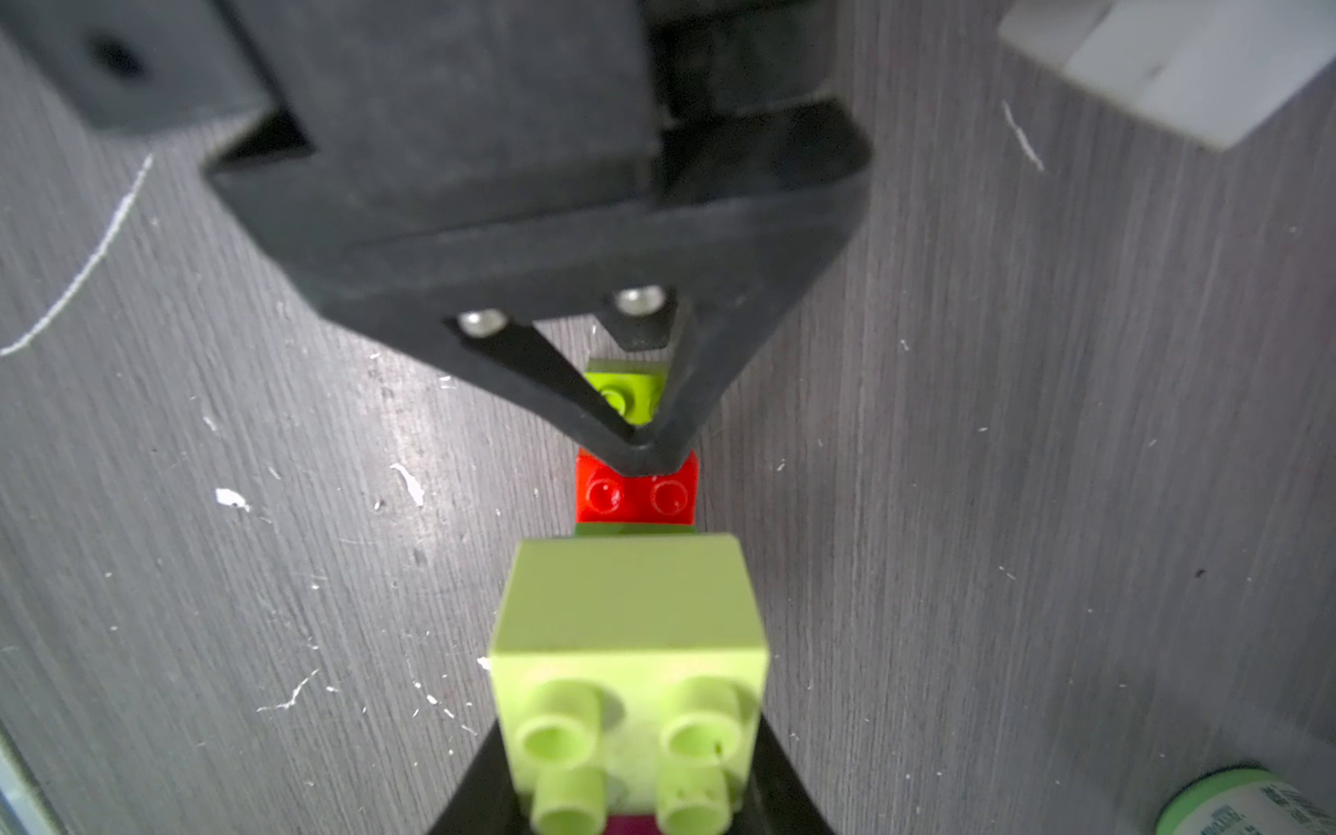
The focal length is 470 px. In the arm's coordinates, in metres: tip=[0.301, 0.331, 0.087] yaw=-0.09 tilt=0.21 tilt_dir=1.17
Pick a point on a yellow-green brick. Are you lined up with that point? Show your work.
Yellow-green brick: at (628, 641)
Spot straight below the gripper: (646, 688)
Offset right in the picture ≈ -0.004 m
Offset up in the picture ≈ 0.033 m
Picture right, in the arm's axes = (cos(yaw), sin(yaw)) = (cos(-0.09), sin(-0.09)) = (0.996, -0.090)
Picture up, in the arm's axes = (-sin(yaw), cos(yaw)) = (0.090, 0.996)
Move = offset right × picture right + offset up × picture up = -0.004 × (0.996, -0.090) + 0.033 × (0.090, 0.996) = (-0.001, 0.033) m
New position = tip + move = (0.301, 0.331) + (-0.001, 0.033) = (0.300, 0.364) m
Length of the move = √((-0.001)² + 0.033²) = 0.033 m
Lined up (within 0.02 m)? 0.033 ≥ 0.02, so no
